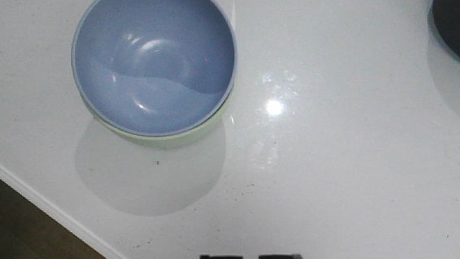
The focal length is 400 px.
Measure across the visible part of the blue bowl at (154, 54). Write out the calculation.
True size ≈ 13.4 cm
Edges: (72, 64), (235, 64)
Apparent size = 235 − 72 = 163 px
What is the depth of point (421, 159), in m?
0.394
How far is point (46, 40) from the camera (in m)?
0.424
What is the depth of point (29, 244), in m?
1.020
